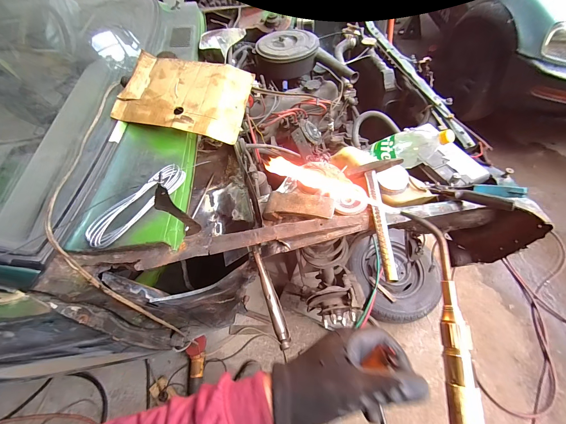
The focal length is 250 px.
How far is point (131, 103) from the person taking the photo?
0.592 m

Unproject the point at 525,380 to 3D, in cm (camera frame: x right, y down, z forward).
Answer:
(120.7, 84.1, 126.0)

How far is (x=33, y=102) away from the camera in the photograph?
514mm

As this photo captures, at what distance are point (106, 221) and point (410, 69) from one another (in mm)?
1074

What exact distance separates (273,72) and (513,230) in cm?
92.9

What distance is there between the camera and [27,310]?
426 mm

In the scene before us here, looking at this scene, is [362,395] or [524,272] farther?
[524,272]

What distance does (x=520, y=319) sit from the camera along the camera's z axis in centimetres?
139.8

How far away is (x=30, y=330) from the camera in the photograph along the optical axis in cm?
43.8

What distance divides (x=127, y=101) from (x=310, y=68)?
0.694m

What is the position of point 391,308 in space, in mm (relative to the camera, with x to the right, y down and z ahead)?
(554, 490, 1288)

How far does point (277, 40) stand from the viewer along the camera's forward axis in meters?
1.021

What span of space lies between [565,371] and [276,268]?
1.564 meters

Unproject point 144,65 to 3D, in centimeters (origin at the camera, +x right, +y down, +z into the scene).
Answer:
(-34.3, -36.2, 62.6)

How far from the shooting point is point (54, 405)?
1.150 m

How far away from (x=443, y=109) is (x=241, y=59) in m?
0.835

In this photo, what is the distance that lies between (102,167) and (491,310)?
1896mm

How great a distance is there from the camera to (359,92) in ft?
3.427

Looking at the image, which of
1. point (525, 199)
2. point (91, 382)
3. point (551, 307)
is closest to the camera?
point (525, 199)

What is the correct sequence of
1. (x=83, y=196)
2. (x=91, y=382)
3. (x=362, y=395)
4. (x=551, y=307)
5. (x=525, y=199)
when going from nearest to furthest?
(x=362, y=395) → (x=83, y=196) → (x=525, y=199) → (x=91, y=382) → (x=551, y=307)

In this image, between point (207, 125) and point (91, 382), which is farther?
point (91, 382)

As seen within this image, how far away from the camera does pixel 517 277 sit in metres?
1.525

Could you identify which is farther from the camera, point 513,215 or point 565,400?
point 565,400
